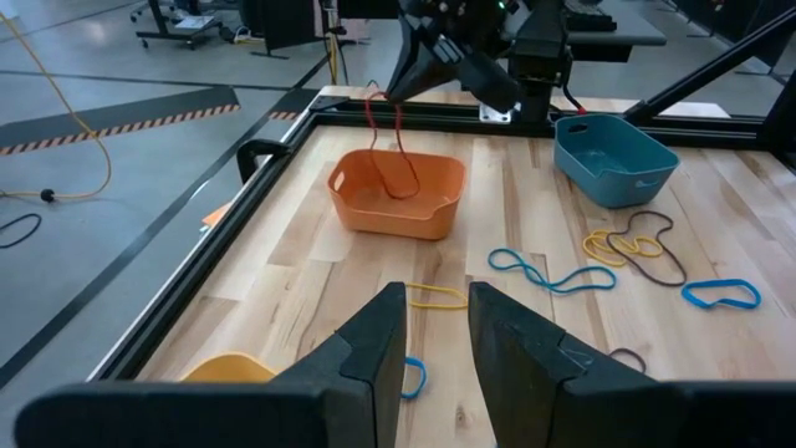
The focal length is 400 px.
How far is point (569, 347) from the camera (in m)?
0.07
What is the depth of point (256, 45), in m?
3.95
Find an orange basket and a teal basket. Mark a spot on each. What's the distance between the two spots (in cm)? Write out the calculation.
Orange basket: pixel (391, 219), depth ≈ 45.2 cm
Teal basket: pixel (620, 178), depth ≈ 47.2 cm
Offset across the image ≈ 27.3 cm
Depth offset = 47.2 − 45.2 = 2.0 cm
Distance = √(offset across the image² + depth offset²) = √(27.3² + 2.0²) = 27.4 cm
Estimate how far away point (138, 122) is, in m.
2.72
